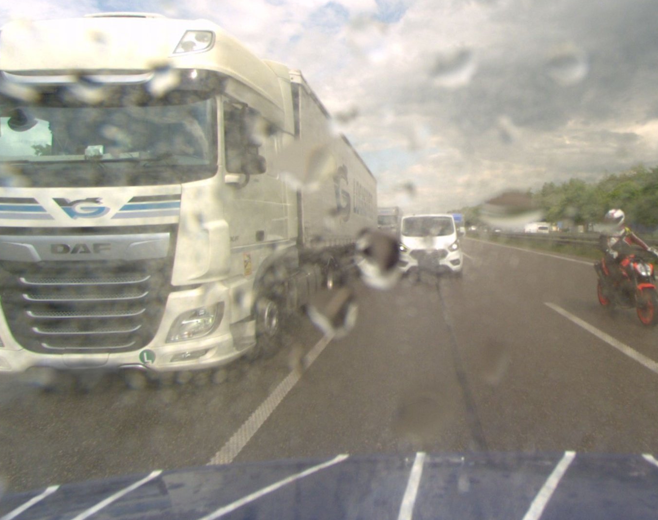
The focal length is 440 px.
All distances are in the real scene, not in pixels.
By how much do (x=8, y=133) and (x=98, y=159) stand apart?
3.24ft

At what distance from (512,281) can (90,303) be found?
33.3ft

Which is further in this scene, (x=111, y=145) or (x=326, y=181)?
(x=326, y=181)

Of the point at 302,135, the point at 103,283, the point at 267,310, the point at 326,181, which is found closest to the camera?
the point at 103,283

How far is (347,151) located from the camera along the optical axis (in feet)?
38.4

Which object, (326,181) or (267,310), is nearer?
(267,310)

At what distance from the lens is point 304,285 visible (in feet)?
24.9

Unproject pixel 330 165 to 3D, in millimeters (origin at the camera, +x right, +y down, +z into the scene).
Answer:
(107, -1996, 9398)

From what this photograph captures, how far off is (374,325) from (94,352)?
4248 mm

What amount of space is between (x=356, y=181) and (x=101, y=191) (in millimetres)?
9422

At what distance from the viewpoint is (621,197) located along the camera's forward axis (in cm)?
6881

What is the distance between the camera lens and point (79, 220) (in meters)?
4.41

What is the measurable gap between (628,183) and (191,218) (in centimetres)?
8424

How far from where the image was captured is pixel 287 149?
6436 millimetres

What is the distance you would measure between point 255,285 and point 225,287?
2.29ft

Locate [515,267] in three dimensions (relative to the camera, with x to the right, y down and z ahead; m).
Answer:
(6.89, 0.32, 15.27)

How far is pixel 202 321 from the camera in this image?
4.43 m

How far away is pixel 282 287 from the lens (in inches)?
256

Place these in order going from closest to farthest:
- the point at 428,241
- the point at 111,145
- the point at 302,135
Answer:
the point at 111,145, the point at 302,135, the point at 428,241

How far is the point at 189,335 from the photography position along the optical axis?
14.9 feet

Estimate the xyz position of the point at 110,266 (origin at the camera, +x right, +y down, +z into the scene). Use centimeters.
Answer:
(-186, 4, 444)

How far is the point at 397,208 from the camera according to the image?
4624 cm

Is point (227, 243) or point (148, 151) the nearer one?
point (227, 243)
